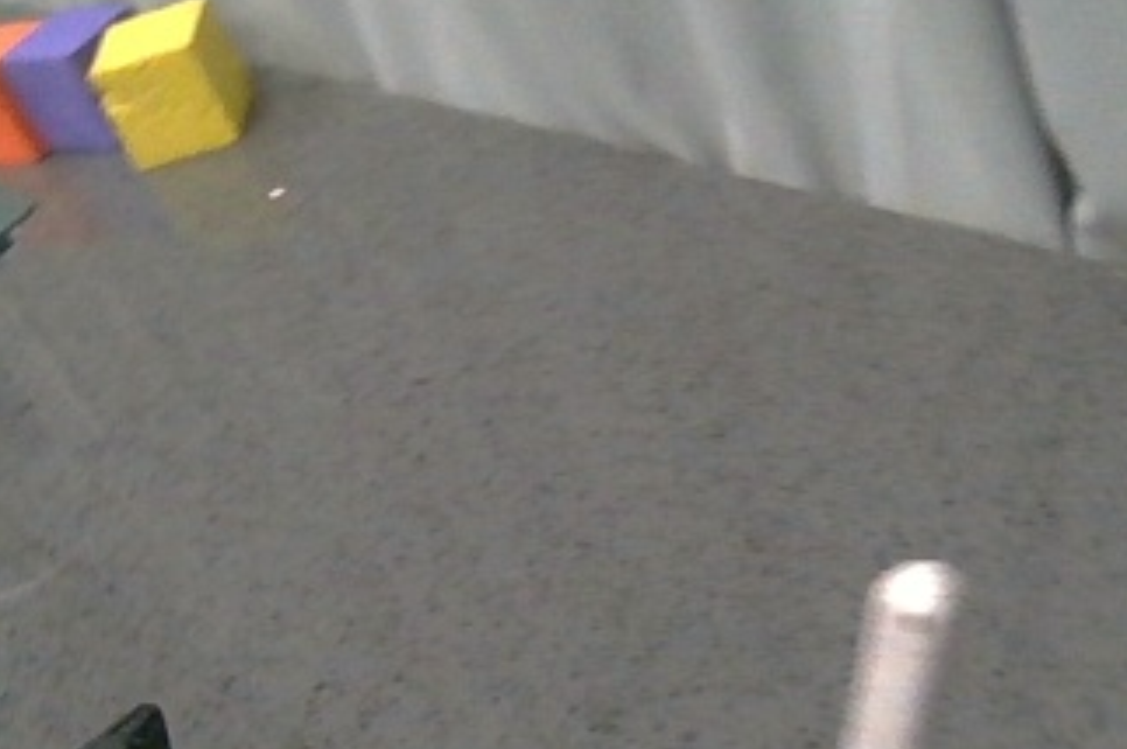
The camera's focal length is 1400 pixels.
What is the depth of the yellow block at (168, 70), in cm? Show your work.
Real span ≈ 7.8 cm
Endpoints: (149, 12), (195, 151)
Span in pixels = √((195 − 149)² + (151 − 12)²) = 146 px
Depth = focal length × real span ÷ span in pixels = 1400 × 7.8 ÷ 146 = 74.8 cm
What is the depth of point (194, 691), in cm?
45.5
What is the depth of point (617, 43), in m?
0.60
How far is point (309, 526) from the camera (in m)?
0.50
